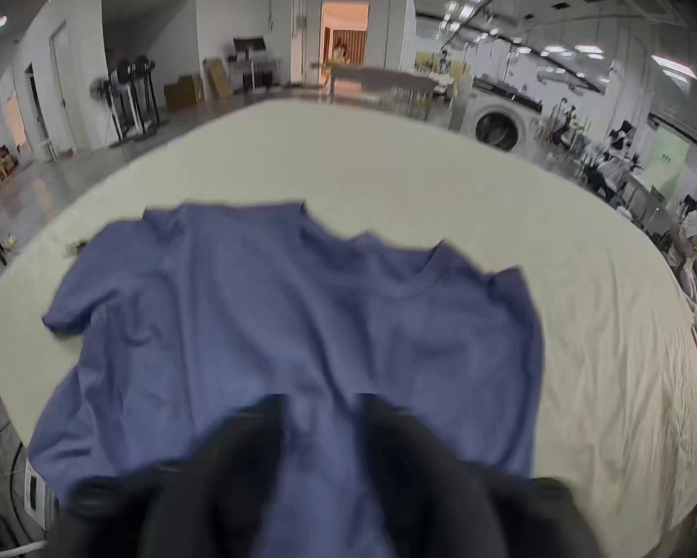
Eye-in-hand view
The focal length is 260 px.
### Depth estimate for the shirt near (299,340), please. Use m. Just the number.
0.202

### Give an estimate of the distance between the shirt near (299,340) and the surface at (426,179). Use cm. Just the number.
39.0

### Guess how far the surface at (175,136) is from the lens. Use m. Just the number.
2.263

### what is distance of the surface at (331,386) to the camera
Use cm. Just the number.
18.5

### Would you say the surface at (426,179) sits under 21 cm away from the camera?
no

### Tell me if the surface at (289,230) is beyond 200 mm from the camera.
yes

